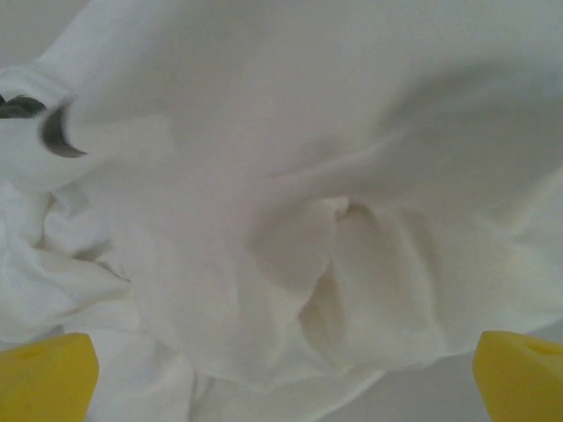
**From the wrist camera, does the white cloth at (333, 189) show up left or right of the gripper? Answer in a sentence.**
Pretty sure it's right.

**Would a 0.063 meters advance of the TCP along its approach vector fall short of the white cloth at (333, 189)? Write 1 for yes and 0 for no.**
1

